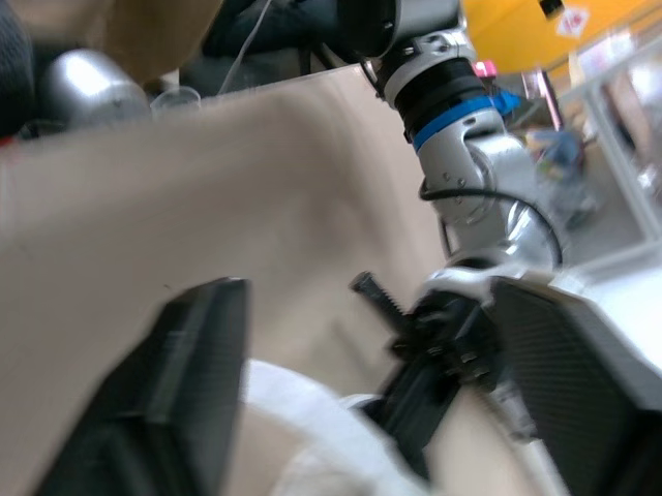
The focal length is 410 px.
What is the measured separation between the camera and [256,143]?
24.1cm

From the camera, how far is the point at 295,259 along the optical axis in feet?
0.747

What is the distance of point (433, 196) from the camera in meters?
0.260

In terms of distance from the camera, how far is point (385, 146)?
1.173ft

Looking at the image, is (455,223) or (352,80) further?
(352,80)

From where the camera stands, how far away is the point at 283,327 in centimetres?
20.2

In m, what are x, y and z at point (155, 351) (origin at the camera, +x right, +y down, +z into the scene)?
(-0.028, 0.016, 0.062)

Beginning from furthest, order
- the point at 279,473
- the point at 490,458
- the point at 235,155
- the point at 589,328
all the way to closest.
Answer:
1. the point at 490,458
2. the point at 235,155
3. the point at 279,473
4. the point at 589,328

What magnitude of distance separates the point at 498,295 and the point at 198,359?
6.6 cm

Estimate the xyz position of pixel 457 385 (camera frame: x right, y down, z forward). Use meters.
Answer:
(0.065, 0.072, 0.211)

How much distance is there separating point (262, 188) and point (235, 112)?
0.051 metres

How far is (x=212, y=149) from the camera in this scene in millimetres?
215

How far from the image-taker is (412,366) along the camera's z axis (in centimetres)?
20.3

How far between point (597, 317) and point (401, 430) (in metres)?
0.140

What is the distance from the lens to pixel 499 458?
11.64 inches

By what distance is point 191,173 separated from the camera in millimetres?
200

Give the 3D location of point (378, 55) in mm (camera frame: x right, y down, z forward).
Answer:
(29, -126, 260)

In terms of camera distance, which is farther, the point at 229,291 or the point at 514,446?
the point at 514,446

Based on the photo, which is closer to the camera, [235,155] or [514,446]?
[235,155]

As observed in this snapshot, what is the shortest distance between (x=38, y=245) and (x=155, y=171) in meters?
0.061

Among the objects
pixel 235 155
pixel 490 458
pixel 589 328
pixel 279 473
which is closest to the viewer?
pixel 589 328

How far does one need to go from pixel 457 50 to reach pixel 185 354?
26.0cm
